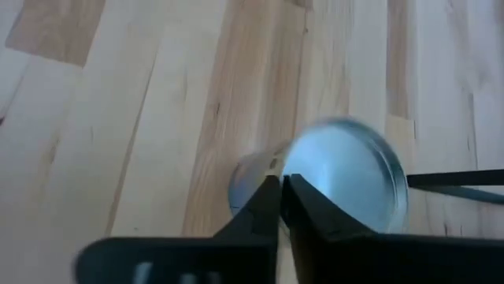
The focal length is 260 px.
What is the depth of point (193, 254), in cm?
3.5
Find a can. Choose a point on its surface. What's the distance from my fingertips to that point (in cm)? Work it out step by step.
Where the fingertips would meet: pixel (279, 186), depth ≈ 10.9 cm
Can: pixel (339, 153), depth ≈ 12.3 cm
Ahead = object depth - fingertip depth = 12.3 - 10.9 = 1.4 cm
Right of the fingertips ≈ 3.0 cm
Down from the fingertips ≈ -1.4 cm
Distance = √(ahead² + right² + down²) = √(1.4² + 3.0² + (-1.4)²) = 3.6 cm
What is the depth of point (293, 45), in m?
0.221
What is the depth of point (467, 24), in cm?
29.7
